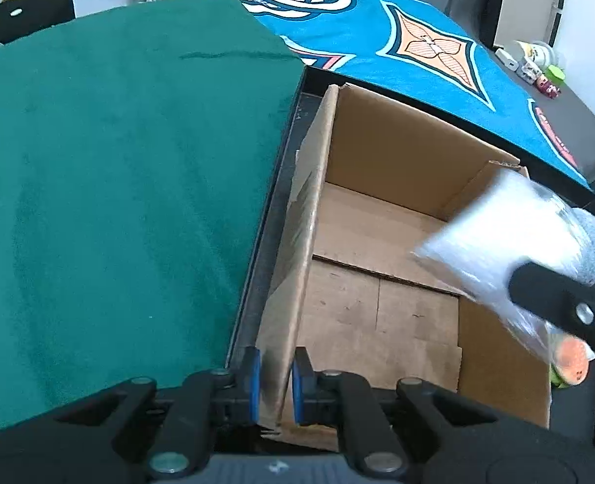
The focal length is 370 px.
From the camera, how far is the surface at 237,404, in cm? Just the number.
9.0
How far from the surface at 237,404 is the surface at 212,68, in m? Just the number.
0.332
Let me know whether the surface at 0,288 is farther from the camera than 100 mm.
Yes
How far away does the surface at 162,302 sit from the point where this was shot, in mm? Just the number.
221
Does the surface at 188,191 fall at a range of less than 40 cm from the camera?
Yes
